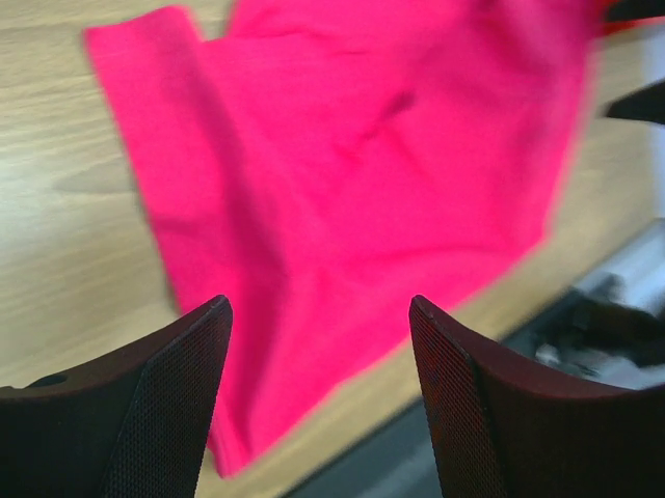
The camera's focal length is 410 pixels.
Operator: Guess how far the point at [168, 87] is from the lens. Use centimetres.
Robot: 24.0 cm.
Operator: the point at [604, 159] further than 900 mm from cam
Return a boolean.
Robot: False
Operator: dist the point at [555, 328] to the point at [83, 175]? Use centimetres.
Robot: 49.7 cm.
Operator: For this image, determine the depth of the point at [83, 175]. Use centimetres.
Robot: 22.3 cm.
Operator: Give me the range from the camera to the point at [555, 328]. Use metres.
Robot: 0.483 m.
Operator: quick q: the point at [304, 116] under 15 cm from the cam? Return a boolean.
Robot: False
